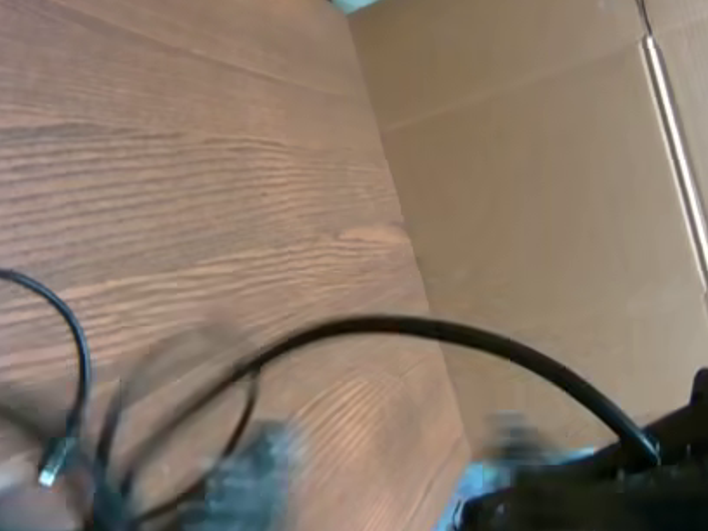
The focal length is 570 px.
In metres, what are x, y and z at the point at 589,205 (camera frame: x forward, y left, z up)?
(0.834, -0.360, 0.092)

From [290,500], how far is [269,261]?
231 mm

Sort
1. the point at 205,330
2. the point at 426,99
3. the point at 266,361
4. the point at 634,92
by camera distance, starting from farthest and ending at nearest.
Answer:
1. the point at 426,99
2. the point at 634,92
3. the point at 266,361
4. the point at 205,330

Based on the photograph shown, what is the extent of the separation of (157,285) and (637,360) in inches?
28.15

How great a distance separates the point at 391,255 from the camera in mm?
874

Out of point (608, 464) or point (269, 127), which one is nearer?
point (608, 464)

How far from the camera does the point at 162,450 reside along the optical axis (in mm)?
423

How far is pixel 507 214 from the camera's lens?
2.923 ft

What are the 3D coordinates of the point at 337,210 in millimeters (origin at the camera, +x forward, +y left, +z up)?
(751, 20, 73)

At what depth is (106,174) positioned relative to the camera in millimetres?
440

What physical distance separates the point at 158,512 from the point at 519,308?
25.61 inches

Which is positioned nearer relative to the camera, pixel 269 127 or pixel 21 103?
pixel 21 103

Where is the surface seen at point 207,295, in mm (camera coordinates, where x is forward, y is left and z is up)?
(501, 126, -26)

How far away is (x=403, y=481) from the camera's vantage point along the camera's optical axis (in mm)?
732

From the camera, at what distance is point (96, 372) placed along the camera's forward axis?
1.288 feet

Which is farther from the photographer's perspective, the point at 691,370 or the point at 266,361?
the point at 691,370

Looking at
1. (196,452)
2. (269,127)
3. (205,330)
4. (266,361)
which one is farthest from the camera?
(269,127)

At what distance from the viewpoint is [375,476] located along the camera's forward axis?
673 mm

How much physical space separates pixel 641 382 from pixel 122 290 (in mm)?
756

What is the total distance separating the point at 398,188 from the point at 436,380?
32.9 cm

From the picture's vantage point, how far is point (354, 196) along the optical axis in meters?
0.811

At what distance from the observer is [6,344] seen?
34.7cm

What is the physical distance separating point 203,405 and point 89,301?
0.126 m
